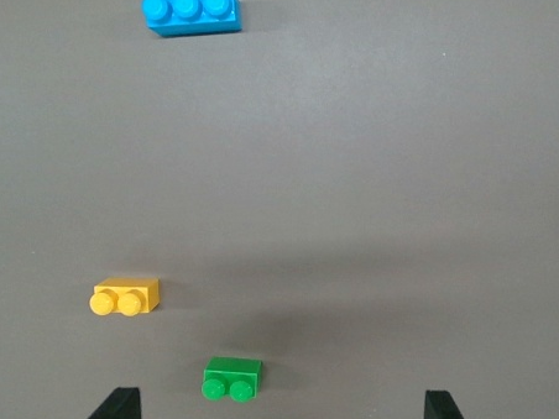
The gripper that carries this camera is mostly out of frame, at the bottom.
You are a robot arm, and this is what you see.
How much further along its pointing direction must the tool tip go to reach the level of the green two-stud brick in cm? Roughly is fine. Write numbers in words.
Thirty-eight centimetres

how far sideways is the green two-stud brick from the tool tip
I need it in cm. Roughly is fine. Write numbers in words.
Eight centimetres to the left

